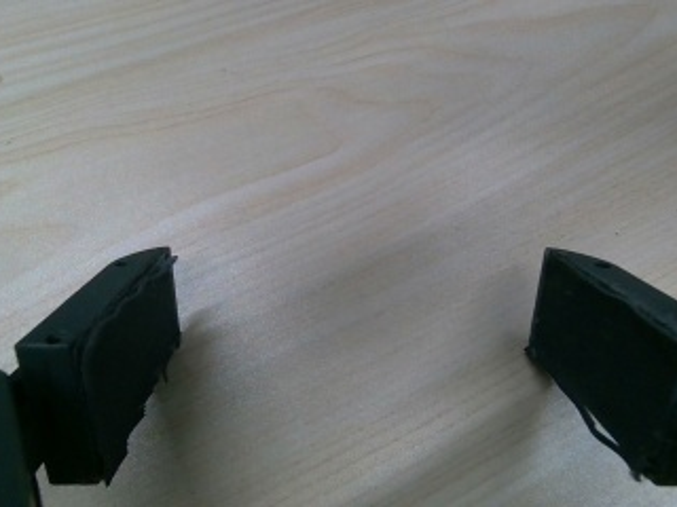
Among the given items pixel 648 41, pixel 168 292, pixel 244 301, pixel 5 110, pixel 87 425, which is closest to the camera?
pixel 87 425

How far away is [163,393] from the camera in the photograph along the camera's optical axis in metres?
0.095

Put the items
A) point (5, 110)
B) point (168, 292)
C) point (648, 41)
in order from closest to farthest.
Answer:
point (168, 292) → point (5, 110) → point (648, 41)

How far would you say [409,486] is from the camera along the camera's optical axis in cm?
8.9

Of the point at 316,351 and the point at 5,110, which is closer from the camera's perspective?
the point at 316,351

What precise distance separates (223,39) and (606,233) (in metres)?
0.128

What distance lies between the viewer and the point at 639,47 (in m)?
0.154

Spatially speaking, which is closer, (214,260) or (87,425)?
(87,425)

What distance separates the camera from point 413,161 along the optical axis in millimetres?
128

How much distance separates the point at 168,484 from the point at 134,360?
33 millimetres

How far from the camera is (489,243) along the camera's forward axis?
0.116m

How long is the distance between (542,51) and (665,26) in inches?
1.82

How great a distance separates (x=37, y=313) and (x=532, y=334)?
11.2cm

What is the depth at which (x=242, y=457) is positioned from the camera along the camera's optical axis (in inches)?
3.55

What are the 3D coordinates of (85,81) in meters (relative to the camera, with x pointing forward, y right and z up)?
(0.139, -0.079, 0.054)

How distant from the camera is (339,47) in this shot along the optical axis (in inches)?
5.87

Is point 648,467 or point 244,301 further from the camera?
point 244,301

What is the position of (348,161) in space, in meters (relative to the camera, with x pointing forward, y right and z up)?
(0.127, 0.002, 0.025)

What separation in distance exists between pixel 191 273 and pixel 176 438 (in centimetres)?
3.7

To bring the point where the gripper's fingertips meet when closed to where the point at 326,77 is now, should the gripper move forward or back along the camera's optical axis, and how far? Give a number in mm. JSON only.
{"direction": "forward", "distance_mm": 29}

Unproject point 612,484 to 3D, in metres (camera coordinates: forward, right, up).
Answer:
(0.091, 0.053, -0.045)

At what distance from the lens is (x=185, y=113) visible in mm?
133

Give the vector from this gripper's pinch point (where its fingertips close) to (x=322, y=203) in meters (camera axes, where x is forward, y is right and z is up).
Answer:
(0.006, -0.009, 0.020)

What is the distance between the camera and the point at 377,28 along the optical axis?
0.506 ft

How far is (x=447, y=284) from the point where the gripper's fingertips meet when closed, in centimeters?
2.2

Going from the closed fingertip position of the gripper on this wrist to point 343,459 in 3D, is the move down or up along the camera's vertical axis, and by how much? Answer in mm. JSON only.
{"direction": "down", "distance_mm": 33}

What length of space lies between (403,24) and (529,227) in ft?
0.277
